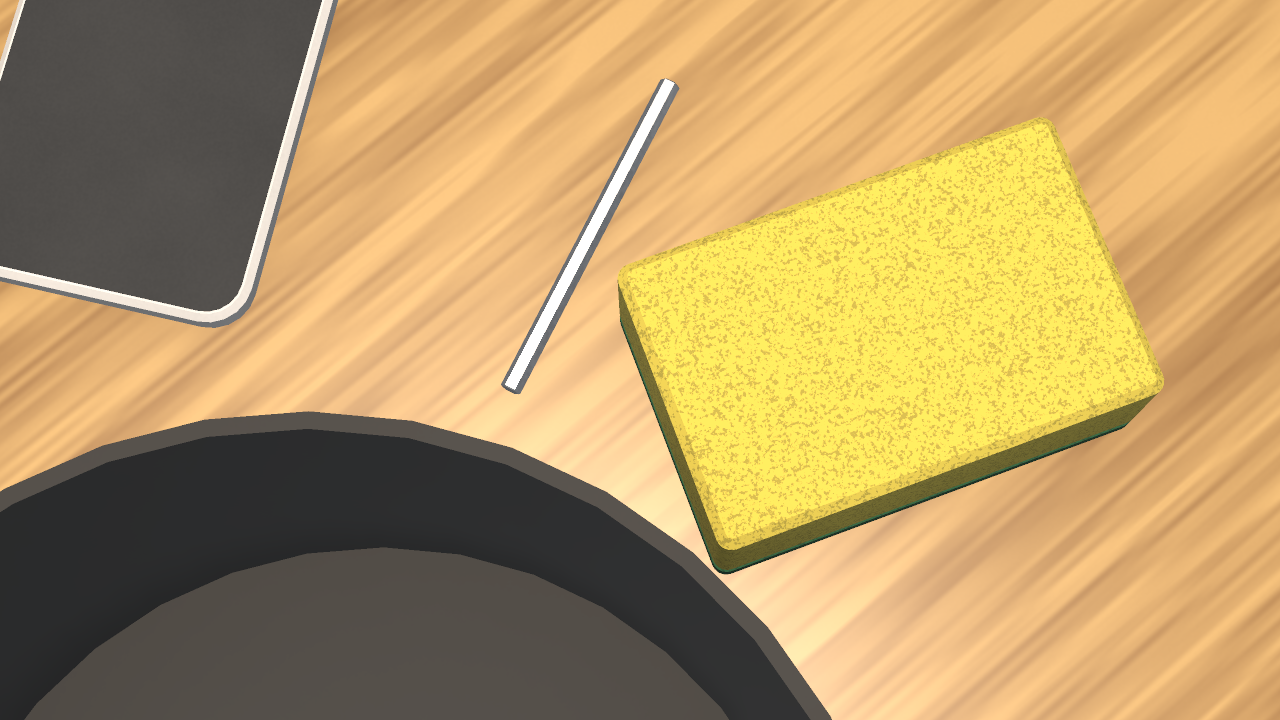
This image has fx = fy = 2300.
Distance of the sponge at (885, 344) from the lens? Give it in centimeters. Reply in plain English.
46.7 centimeters, roughly.
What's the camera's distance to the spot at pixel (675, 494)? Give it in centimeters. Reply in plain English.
The spot at pixel (675, 494) sits about 49.8 centimeters away.
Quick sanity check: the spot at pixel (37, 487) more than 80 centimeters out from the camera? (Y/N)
N
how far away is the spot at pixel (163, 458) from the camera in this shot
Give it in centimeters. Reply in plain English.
Looks like 39.0 centimeters.
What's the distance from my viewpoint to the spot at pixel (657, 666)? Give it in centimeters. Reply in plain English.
That's 48.6 centimeters.
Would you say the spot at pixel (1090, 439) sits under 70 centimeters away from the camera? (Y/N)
Y
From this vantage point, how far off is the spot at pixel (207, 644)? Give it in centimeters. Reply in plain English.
About 48.7 centimeters from the camera.
